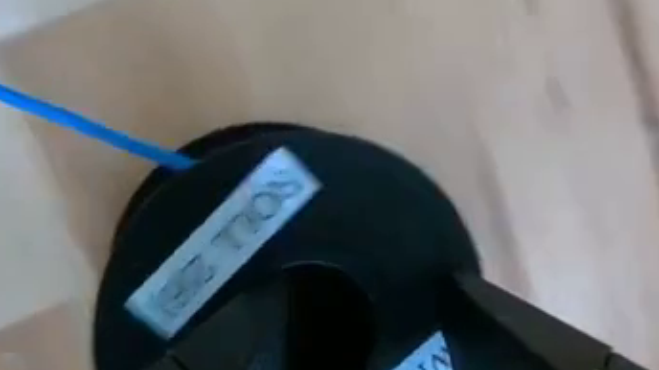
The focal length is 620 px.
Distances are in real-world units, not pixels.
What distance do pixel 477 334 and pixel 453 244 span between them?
0.75 inches

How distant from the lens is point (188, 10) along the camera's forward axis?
0.361 ft

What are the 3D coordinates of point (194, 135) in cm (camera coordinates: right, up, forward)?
(-2.5, 0.9, 11.4)

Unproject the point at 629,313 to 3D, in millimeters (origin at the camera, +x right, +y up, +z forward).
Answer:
(67, -29, 138)

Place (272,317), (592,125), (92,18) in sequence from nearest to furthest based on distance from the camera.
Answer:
(272,317) < (92,18) < (592,125)

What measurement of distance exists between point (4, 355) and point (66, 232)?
1.05 inches

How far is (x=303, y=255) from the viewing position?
9.9 centimetres

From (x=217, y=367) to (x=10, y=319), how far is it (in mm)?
65

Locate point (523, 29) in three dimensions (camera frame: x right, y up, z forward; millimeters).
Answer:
(38, 30, 122)

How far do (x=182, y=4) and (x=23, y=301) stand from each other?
0.062 m

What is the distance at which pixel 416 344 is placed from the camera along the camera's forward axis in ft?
0.339

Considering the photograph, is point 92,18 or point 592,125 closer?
point 92,18

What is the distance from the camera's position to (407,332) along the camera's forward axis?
0.103 meters

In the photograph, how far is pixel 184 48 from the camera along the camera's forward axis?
11.1cm

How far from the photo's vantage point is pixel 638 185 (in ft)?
0.436

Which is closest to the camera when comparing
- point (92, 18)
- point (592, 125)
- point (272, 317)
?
point (272, 317)

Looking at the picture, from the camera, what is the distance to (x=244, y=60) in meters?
0.113

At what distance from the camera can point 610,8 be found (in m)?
0.125

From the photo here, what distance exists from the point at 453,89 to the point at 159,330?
7.1 cm

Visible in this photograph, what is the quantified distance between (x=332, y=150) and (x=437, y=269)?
0.027 meters

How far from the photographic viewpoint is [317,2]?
0.114 m

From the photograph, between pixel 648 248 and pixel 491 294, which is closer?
pixel 491 294

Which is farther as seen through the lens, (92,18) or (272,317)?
(92,18)
